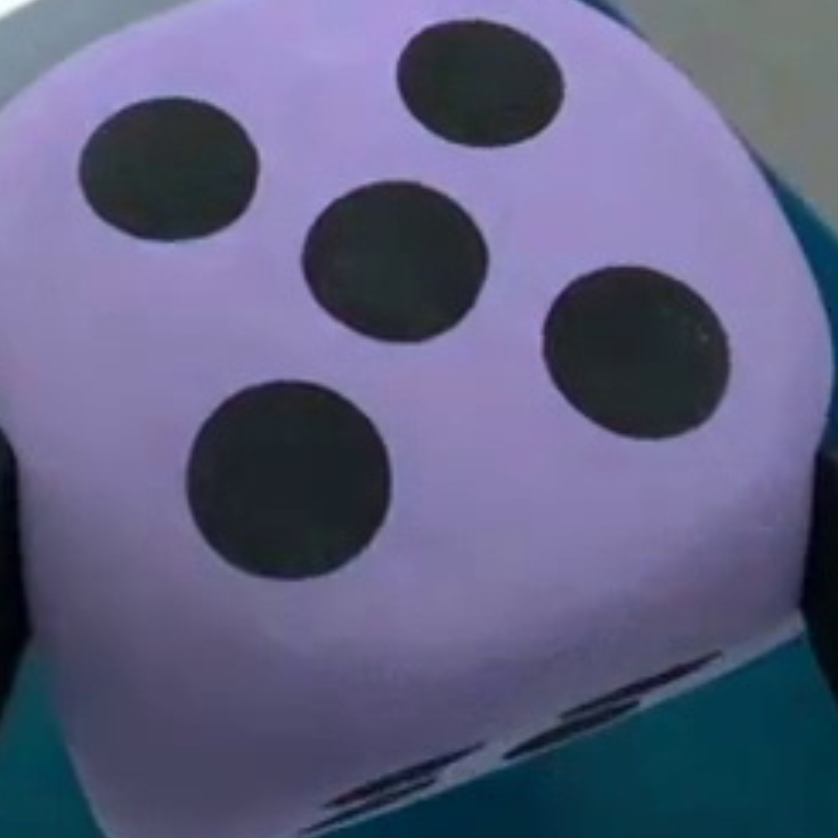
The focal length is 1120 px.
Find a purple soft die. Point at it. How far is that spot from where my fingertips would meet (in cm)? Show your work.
Where the fingertips would meet: pixel (420, 461), depth ≈ 10.9 cm
Purple soft die: pixel (398, 323), depth ≈ 9.4 cm
Ahead = object depth − fingertip depth = 9.4 − 10.9 = -1.5 cm
Right of the fingertips ≈ -0.3 cm
Down from the fingertips ≈ -1.4 cm
Straight-line distance = √(ahead² + right² + down²) = √((-1.5)² + (-0.3)² + (-1.4)²) = 2.1 cm
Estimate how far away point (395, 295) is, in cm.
9.6
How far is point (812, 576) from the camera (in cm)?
9.8
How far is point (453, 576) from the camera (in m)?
0.085
